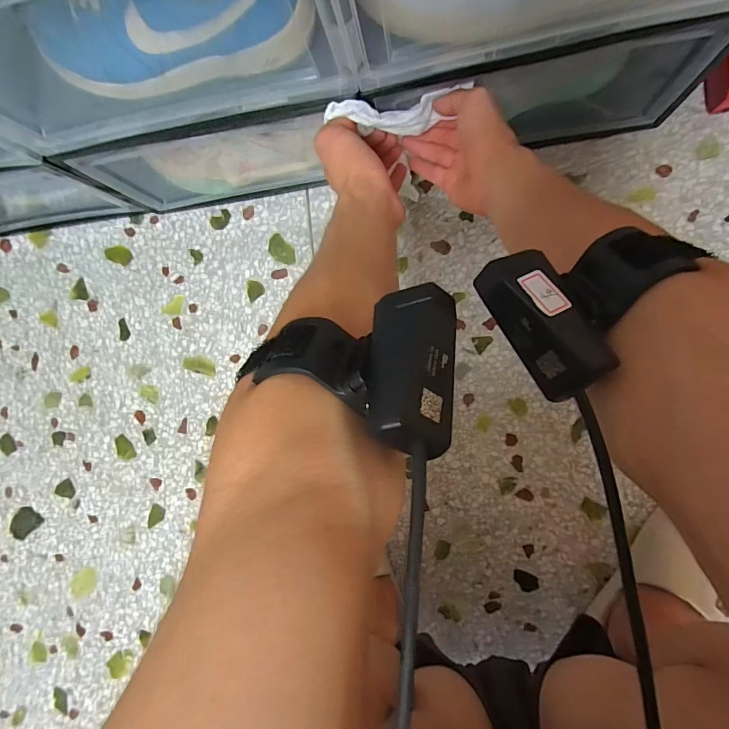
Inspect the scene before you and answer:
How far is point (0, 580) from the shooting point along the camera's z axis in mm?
675

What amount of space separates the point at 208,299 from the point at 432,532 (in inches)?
17.75

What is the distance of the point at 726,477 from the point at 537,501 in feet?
1.41

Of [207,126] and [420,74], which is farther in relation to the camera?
[207,126]

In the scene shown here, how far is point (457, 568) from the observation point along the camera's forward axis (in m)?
0.55

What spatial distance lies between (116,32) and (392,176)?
27.4cm

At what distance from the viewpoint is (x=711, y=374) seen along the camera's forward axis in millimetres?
152

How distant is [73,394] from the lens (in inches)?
25.08

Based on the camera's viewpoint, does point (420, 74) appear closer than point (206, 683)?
No

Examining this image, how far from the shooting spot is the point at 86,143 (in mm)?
416

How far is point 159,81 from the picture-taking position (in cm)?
37.8

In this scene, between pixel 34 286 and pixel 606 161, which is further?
pixel 34 286

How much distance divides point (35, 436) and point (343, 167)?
0.65 m

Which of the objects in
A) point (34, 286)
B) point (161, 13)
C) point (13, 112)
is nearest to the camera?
point (161, 13)

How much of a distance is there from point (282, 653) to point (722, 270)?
22.3 centimetres

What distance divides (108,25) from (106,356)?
428mm

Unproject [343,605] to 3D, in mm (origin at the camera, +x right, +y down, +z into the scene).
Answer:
(-7, 75, 127)

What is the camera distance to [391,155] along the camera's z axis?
1.487 feet

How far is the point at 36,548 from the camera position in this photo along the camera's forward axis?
2.174ft

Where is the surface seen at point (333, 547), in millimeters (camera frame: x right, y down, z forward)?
(-10, 61, 137)

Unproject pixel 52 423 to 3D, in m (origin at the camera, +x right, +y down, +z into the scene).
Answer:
(-0.491, 0.093, 0.649)

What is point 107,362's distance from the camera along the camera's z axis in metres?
0.63

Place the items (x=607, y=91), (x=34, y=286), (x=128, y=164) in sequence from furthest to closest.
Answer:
(x=34, y=286), (x=128, y=164), (x=607, y=91)
